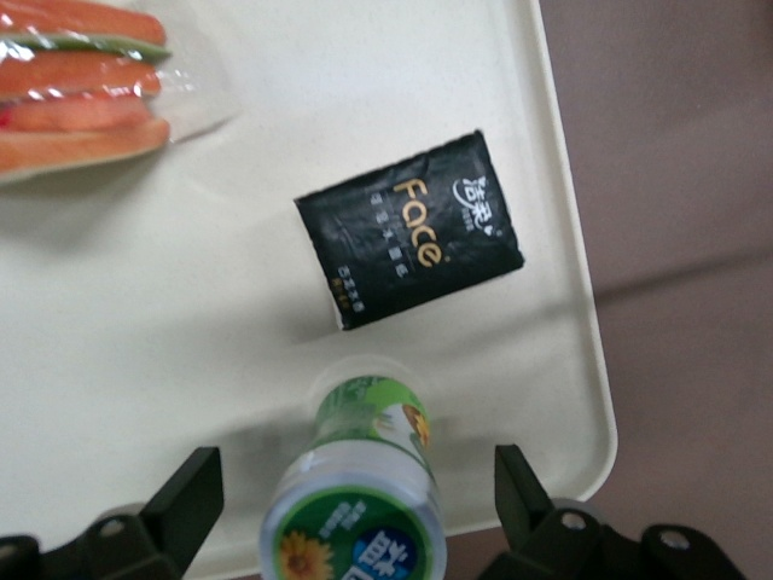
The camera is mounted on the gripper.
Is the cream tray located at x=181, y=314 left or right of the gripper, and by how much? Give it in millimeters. left: 84 mm
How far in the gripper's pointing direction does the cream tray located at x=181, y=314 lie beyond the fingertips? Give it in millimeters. 55 mm
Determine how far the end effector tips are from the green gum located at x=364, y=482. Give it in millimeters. 29 mm
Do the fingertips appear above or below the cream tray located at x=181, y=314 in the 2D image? below
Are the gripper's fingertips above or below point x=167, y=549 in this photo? above
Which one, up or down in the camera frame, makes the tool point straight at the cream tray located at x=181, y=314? up
